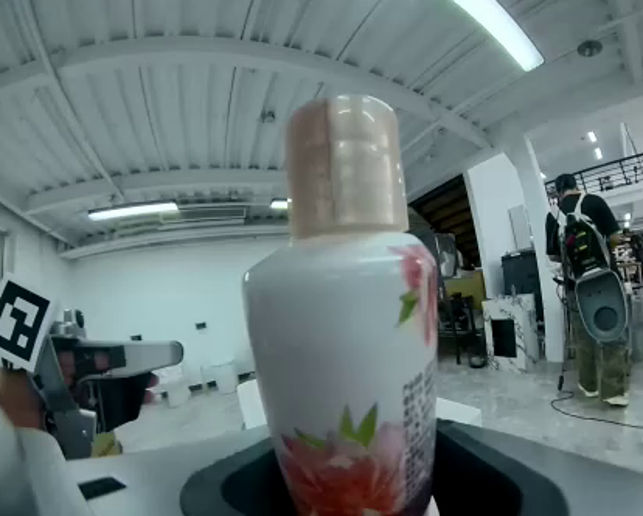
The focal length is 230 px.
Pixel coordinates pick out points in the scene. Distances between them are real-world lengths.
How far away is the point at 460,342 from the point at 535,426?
7.378 feet

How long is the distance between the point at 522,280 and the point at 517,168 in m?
1.42

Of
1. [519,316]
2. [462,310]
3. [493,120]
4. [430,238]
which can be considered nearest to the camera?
[519,316]

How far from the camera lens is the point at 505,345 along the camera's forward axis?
6.069 ft

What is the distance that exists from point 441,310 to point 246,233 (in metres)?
3.30

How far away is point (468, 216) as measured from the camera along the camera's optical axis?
12.642 ft

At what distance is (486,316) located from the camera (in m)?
2.08

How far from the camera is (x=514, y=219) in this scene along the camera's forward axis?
326.0cm

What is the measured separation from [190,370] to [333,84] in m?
4.27

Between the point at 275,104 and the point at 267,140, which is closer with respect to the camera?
the point at 275,104

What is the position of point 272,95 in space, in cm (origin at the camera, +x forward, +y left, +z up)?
(196.5, 47.6, 143.3)

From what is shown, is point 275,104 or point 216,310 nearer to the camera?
point 275,104

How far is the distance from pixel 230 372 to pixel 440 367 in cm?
302.5

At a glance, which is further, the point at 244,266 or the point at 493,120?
the point at 244,266

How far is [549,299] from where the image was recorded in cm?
174.7

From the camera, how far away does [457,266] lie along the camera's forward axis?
369.5cm

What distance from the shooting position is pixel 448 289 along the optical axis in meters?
3.08

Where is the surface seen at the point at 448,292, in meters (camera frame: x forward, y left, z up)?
(3.086, -1.857, -0.480)

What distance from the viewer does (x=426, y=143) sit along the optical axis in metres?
2.77

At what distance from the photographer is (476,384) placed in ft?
5.72

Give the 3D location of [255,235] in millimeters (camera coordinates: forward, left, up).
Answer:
(4380, 1204, 421)

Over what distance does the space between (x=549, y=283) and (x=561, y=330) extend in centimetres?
53.9

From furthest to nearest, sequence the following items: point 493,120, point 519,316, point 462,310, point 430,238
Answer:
point 430,238
point 462,310
point 493,120
point 519,316
